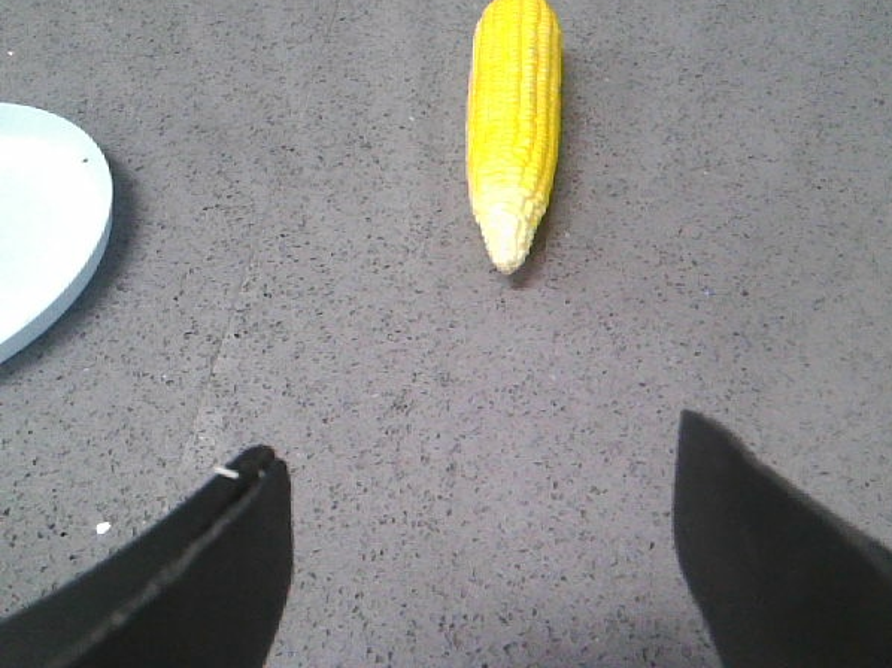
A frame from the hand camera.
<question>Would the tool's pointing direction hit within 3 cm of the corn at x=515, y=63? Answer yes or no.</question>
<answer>No</answer>
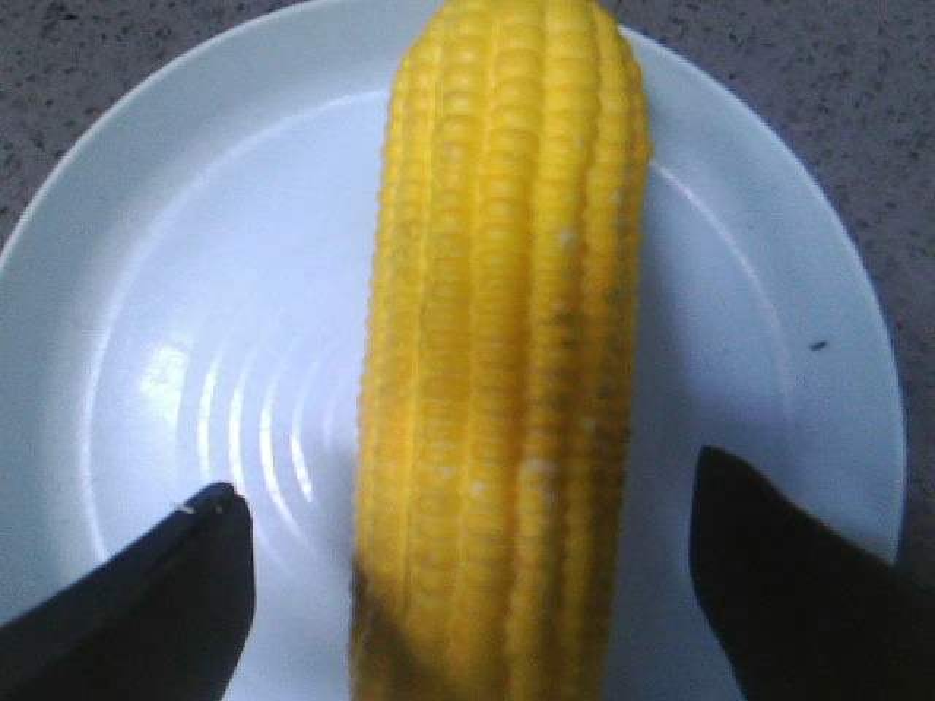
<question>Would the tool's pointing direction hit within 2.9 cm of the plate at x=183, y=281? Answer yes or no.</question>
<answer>No</answer>
